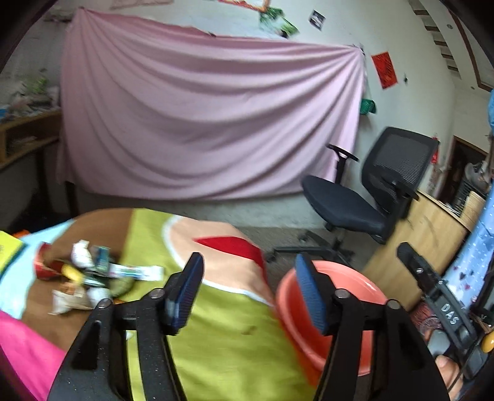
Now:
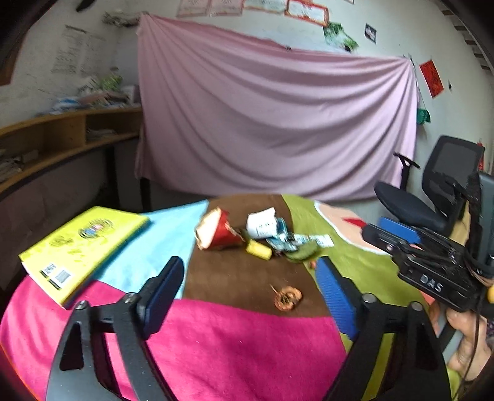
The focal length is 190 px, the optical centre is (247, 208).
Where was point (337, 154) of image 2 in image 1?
[258, 147]
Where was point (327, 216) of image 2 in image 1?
[173, 239]
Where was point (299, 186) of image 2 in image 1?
[214, 182]
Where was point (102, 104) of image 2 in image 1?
[26, 111]
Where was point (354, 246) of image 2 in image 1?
hidden
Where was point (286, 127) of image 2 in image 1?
[201, 120]
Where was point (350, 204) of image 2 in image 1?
[277, 199]
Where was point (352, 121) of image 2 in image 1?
[279, 111]
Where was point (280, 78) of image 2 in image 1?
[197, 68]
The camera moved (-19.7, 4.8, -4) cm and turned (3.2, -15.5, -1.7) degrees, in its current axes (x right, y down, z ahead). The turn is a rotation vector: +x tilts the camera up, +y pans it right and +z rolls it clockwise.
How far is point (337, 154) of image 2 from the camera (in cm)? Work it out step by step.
Match in image 1: (258, 147)
Lens distortion: too large to triangulate
Estimated depth ≈ 105.1 cm
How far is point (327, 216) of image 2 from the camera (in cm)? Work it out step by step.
Match in image 1: (173, 239)
Lens distortion: too large to triangulate
Estimated depth ≈ 34.7 cm
